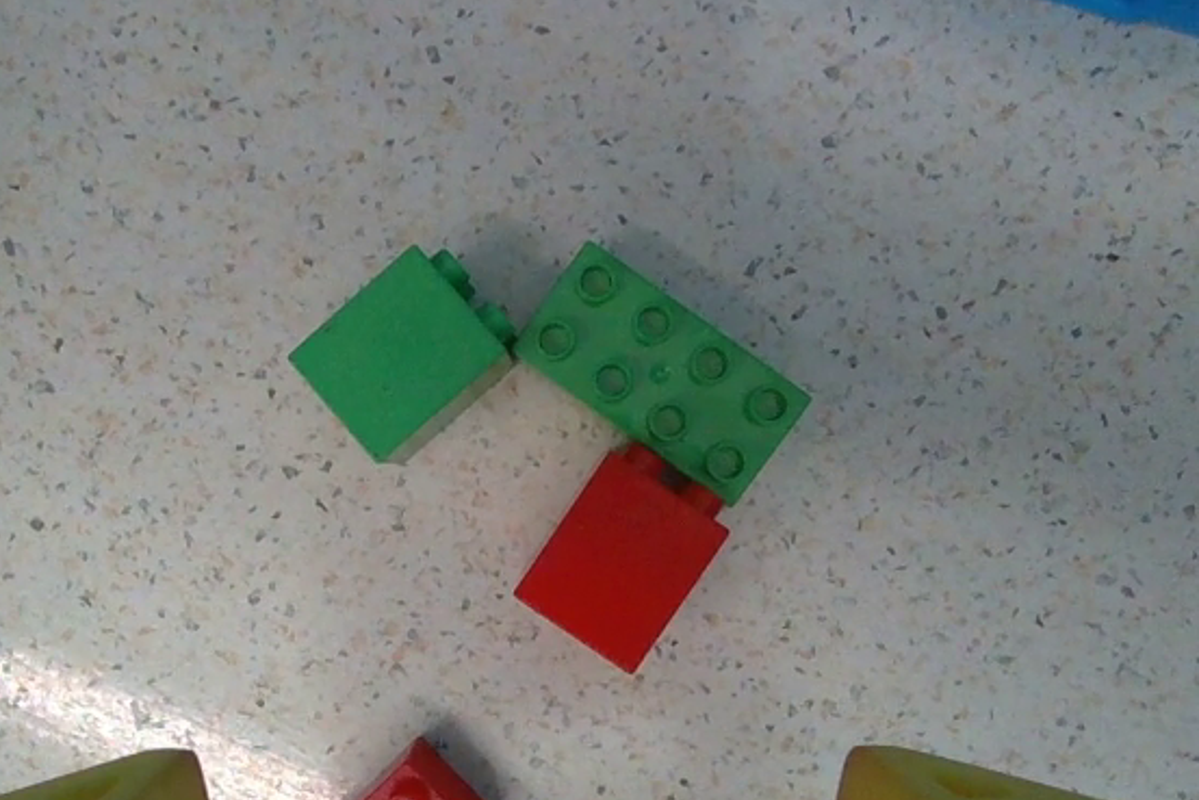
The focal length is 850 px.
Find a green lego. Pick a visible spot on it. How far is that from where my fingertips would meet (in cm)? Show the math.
Where the fingertips would meet: at (521, 792), depth ≈ 9.3 cm
Green lego: at (608, 337), depth ≈ 19.6 cm
Ahead = object depth − fingertip depth = 19.6 − 9.3 = 10.3 cm
Right of the fingertips ≈ 2.2 cm
Down from the fingertips ≈ -6.7 cm
Distance = √(ahead² + right² + down²) = √(10.3² + 2.2² + (-6.7)²) = 12.5 cm
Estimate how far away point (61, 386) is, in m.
0.224
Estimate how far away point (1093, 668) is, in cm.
20.8
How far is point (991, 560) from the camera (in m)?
0.209
